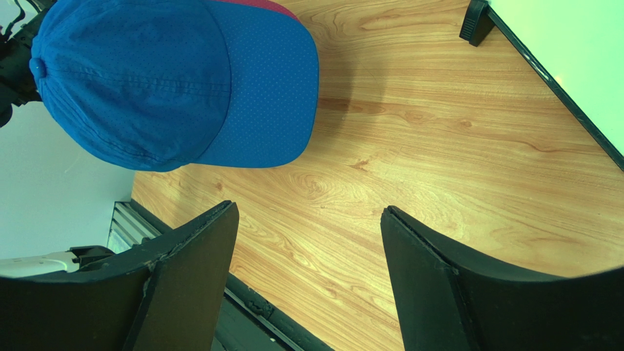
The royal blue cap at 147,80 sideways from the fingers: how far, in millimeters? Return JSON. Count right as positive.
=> {"right_mm": -131}
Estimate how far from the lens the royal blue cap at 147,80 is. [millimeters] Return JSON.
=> {"value_mm": 255}
